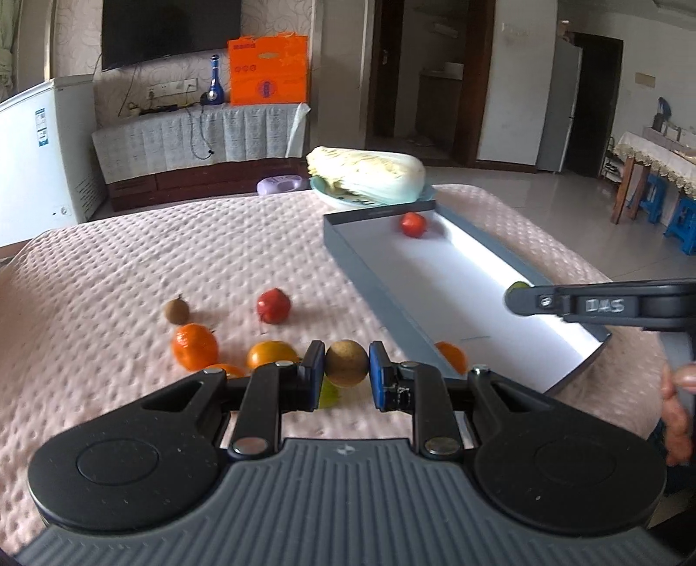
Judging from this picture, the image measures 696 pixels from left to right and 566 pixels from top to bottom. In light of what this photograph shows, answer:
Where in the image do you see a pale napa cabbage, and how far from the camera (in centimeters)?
[368,174], 48.9 centimeters

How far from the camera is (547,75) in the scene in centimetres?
215.7

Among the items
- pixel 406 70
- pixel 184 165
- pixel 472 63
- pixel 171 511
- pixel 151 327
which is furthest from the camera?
pixel 406 70

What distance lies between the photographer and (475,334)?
290mm

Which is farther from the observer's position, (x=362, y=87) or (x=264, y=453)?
(x=362, y=87)

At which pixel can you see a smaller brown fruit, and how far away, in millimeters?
(176, 310), 276 millimeters

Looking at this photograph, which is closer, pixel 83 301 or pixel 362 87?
pixel 83 301

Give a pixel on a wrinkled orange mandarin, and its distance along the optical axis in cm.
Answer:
(195, 346), 22.5 cm

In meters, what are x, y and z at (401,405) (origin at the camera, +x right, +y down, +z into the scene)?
(0.018, 0.045, 0.102)

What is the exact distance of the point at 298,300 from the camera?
0.324 m

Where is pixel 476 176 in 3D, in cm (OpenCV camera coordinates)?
(107.8, -80.2, 247.7)

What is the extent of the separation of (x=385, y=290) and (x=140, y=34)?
7.189ft

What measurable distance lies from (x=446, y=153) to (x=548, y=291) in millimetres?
3044

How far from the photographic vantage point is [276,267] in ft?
1.219

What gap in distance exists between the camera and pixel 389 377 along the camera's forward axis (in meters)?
0.106

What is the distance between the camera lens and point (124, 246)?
1.289ft

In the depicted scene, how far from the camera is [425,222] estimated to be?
42.4 centimetres

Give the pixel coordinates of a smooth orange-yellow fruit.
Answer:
[272, 355]

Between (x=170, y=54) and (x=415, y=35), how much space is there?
2569 mm

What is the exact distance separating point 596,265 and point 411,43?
287.7 cm

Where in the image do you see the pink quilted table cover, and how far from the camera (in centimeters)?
(131, 261), 36.2 centimeters

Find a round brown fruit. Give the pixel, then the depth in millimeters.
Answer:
[347,362], 136 millimeters

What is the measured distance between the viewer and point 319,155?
0.529m
